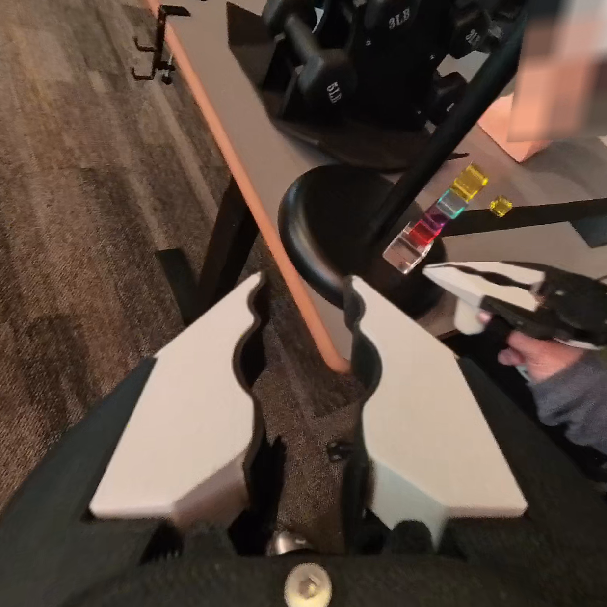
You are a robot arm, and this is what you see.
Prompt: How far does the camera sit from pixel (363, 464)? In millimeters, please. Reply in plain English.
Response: Pixel (363, 464) lies at roughly 75 millimeters from the camera.

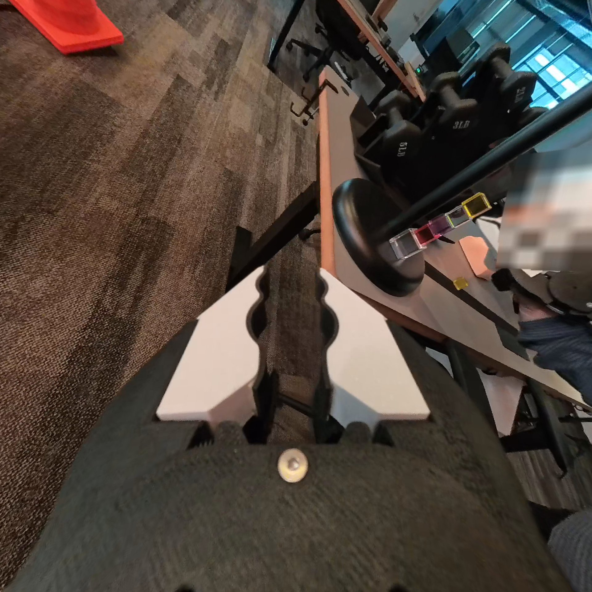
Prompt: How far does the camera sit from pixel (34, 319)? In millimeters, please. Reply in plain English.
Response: Pixel (34, 319) lies at roughly 655 millimeters from the camera.

